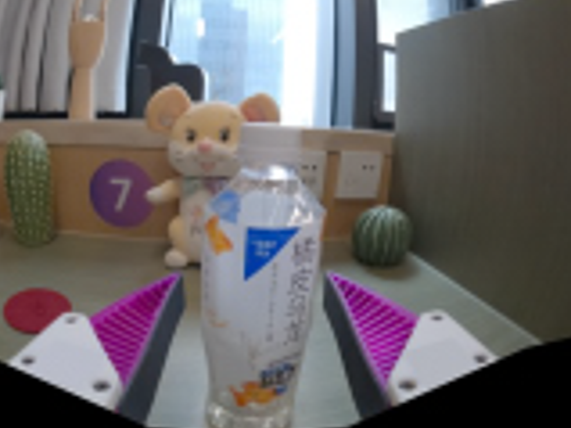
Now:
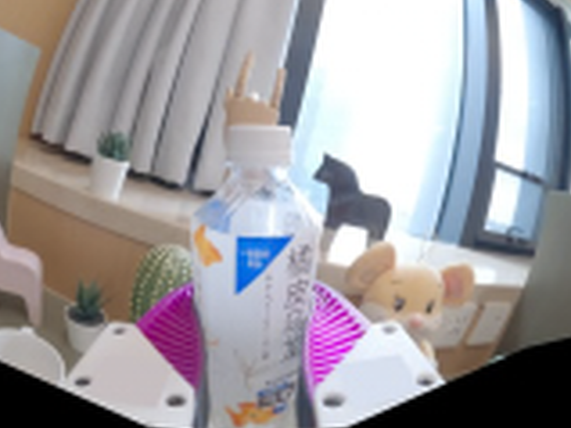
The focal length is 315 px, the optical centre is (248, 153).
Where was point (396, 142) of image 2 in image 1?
[268, 42]
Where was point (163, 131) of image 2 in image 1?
[42, 72]
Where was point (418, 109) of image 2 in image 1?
[286, 10]
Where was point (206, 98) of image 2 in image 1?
hidden
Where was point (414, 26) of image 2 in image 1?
out of view
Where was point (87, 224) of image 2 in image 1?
out of view
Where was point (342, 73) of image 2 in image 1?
out of view
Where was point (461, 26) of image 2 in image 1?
out of view
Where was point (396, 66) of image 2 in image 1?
out of view
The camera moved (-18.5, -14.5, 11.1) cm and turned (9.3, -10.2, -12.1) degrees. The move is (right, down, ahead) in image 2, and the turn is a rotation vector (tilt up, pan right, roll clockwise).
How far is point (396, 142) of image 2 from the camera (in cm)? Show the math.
Match in image 1: (268, 42)
Lens distortion: too large to triangulate
Depth by eye ≈ 103.1 cm
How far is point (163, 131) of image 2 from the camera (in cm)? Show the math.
Match in image 1: (42, 72)
Lens distortion: too large to triangulate
Depth by eye ≈ 71.5 cm
